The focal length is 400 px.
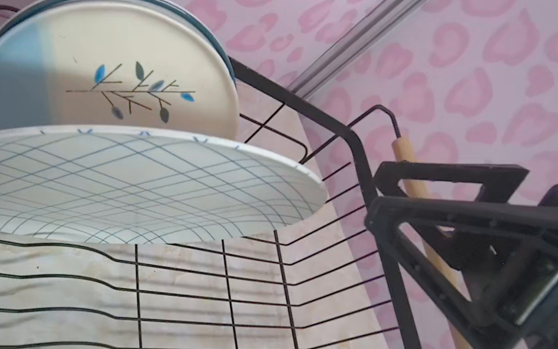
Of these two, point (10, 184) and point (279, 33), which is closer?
point (10, 184)

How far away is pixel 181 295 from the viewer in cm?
39.9

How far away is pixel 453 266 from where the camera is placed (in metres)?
0.27

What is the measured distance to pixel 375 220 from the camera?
206 millimetres

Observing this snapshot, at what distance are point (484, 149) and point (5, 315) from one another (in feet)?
2.17

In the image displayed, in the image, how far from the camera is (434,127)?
712mm

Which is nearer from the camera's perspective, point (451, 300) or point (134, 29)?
point (451, 300)

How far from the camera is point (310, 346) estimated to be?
20.60 inches

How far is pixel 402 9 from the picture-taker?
0.72 metres

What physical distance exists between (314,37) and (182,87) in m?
0.48

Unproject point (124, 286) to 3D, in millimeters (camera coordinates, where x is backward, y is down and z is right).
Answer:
(-355, 101, -151)

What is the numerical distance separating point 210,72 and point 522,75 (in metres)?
0.52

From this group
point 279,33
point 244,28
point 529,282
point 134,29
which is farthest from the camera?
point 279,33

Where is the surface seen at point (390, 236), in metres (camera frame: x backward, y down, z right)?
(-0.207, 0.030, 0.052)

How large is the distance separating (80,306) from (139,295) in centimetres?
5.9

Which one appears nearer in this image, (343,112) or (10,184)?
(10,184)

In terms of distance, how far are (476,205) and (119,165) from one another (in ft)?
0.54

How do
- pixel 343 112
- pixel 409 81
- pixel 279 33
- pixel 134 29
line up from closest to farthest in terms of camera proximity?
1. pixel 134 29
2. pixel 279 33
3. pixel 409 81
4. pixel 343 112

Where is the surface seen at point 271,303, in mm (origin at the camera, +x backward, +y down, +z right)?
(-497, 154, -11)

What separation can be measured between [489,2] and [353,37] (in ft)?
0.60

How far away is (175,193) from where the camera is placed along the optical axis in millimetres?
236

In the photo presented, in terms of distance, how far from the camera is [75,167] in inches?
7.45

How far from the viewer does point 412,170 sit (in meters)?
0.28
